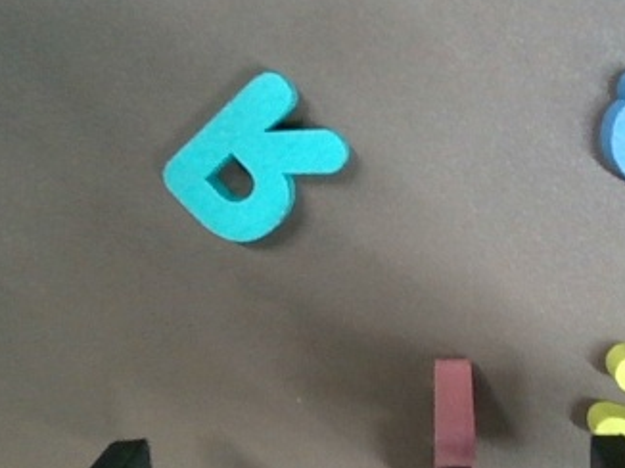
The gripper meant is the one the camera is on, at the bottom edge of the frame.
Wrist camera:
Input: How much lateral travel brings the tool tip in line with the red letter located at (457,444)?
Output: Right 0.018 meters
